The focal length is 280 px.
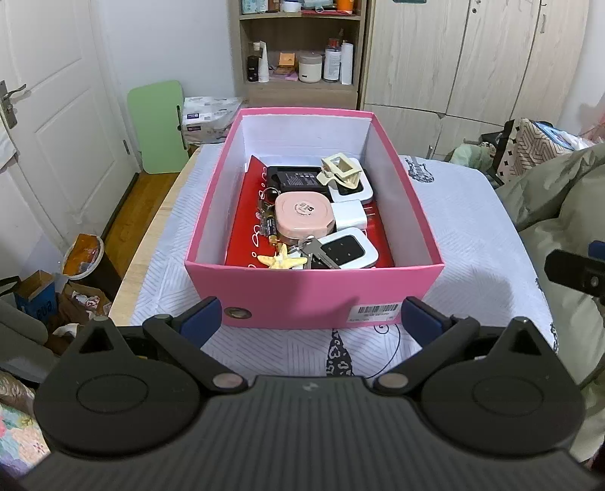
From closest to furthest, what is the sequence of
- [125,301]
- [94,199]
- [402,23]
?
[125,301] < [402,23] < [94,199]

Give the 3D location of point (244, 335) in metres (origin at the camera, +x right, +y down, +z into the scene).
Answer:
(-0.066, 0.104, 0.271)

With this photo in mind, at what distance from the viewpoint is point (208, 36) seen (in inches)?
42.62

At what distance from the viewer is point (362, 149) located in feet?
1.432

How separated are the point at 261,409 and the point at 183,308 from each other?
0.270 m

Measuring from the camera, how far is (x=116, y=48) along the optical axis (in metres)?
1.007

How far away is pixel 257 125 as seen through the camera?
40.0 cm

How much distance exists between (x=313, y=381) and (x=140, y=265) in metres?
0.346

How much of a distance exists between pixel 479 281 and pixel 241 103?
1245 mm

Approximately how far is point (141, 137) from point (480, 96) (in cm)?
183.9

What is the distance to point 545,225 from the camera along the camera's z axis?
1.455 ft

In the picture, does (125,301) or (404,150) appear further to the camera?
(404,150)

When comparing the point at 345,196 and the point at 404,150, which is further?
the point at 404,150

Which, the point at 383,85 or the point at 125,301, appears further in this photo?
the point at 383,85

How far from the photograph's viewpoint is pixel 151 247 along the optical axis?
0.343m

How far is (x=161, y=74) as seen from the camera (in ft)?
3.958

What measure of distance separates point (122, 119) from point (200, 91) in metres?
0.554

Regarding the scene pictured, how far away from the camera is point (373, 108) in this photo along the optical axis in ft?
3.470

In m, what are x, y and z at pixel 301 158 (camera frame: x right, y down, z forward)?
(-0.012, -0.121, 0.444)

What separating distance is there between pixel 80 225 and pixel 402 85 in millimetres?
1617

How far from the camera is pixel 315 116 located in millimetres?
395

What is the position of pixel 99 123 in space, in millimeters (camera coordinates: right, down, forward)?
(-1133, -599, 1128)

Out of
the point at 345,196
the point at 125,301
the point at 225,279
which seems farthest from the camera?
the point at 345,196
